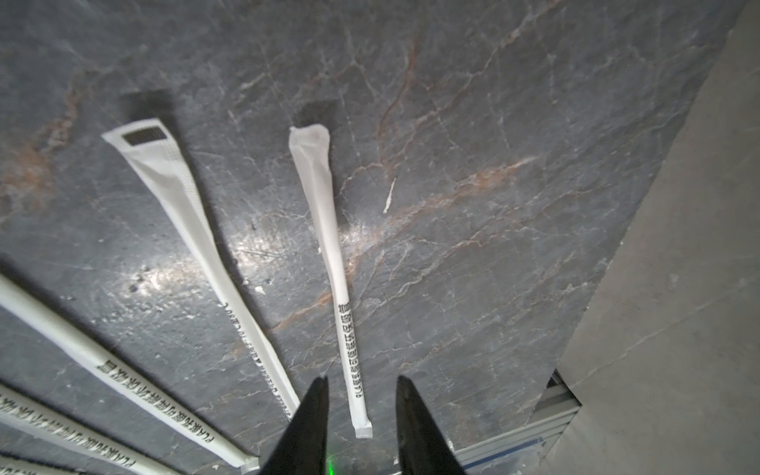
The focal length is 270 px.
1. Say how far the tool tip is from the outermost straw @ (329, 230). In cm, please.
About 5.9 cm.
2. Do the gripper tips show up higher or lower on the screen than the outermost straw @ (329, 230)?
Lower.
